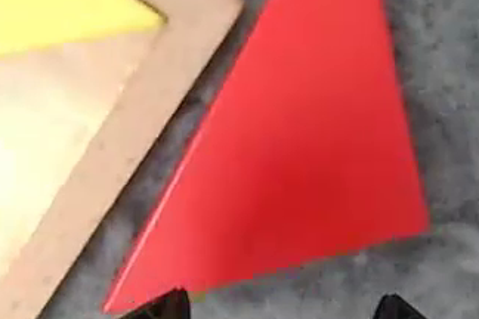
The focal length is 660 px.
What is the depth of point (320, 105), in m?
0.13
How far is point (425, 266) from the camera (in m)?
0.14
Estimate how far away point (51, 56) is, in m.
0.13
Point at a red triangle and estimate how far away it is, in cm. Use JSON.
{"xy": [296, 136], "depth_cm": 13.0}
